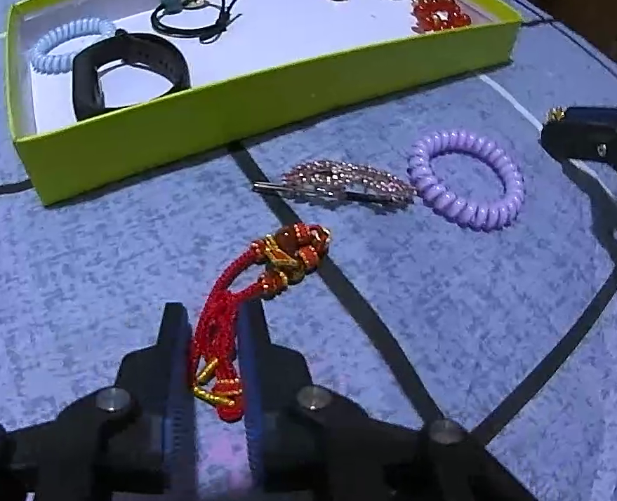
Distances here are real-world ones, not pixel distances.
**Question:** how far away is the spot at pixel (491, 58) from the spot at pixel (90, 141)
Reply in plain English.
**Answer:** Somewhere around 22.2 cm.

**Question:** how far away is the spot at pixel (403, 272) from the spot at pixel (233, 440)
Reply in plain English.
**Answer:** Somewhere around 7.6 cm.

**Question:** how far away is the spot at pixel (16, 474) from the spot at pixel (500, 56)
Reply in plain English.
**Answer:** Somewhere around 28.7 cm.

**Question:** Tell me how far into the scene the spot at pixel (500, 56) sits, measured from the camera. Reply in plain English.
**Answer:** The spot at pixel (500, 56) sits about 22.8 cm away.

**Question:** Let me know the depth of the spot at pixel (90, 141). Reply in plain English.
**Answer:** That's 13.0 cm.

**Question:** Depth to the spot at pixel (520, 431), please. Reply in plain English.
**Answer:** Somewhere near 11.6 cm.

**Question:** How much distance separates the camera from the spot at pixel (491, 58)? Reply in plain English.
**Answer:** Maybe 22.4 cm.

